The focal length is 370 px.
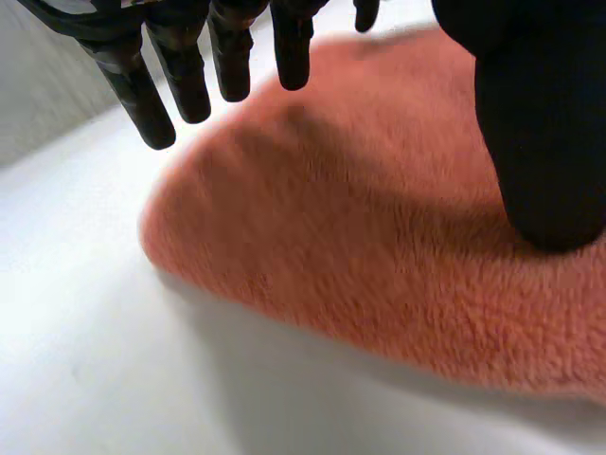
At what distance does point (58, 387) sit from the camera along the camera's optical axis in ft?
0.532

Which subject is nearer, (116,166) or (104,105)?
(116,166)

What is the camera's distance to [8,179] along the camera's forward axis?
479 mm

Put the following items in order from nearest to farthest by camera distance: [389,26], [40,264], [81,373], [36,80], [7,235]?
[81,373], [40,264], [7,235], [389,26], [36,80]

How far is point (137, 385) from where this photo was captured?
0.153 meters

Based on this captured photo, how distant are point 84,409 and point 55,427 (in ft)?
0.038

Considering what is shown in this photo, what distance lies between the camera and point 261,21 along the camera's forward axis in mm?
724

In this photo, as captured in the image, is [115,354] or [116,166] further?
[116,166]

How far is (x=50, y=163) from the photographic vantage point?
0.460 meters

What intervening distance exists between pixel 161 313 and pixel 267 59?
1.311ft

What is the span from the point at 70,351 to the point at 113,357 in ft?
0.092

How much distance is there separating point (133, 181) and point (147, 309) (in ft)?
0.555

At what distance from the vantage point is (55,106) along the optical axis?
1.821ft

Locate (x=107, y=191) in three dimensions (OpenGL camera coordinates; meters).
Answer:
(-0.169, 0.033, -0.317)

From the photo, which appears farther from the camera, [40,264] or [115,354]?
[40,264]

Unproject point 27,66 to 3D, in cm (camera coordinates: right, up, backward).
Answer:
(-39.0, 23.1, -52.1)

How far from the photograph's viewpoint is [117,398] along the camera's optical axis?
0.496 feet

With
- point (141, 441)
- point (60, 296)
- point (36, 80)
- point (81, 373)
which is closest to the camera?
point (141, 441)

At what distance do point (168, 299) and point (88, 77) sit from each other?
54.1cm

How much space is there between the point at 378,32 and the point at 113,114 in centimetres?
40.6

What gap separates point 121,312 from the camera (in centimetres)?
18.7

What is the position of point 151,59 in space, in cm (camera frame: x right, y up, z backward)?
(-25.6, 28.6, -61.7)

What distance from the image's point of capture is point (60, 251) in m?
0.260
